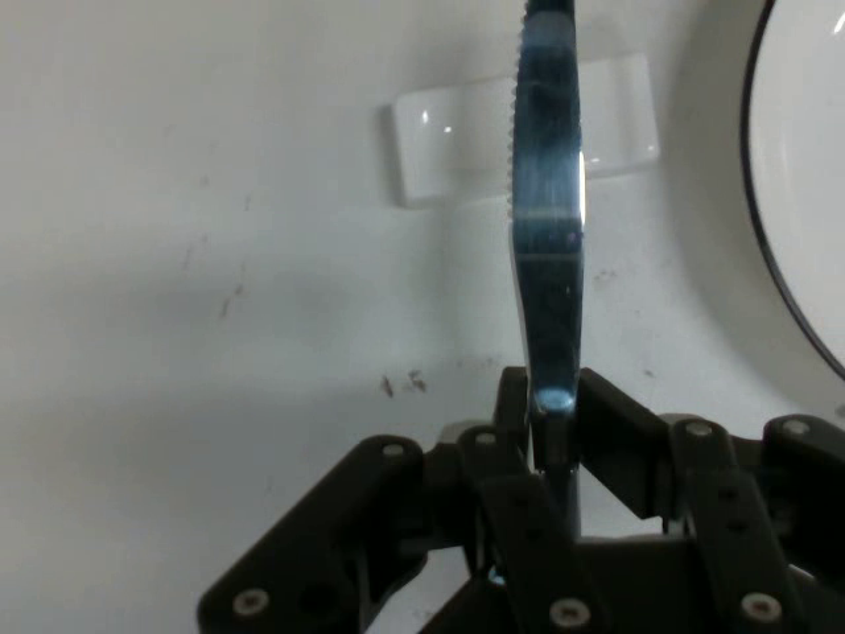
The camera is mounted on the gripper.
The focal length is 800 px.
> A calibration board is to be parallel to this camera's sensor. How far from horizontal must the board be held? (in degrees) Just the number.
5
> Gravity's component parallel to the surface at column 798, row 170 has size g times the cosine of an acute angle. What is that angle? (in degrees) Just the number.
56
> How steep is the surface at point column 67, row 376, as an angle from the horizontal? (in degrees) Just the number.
0
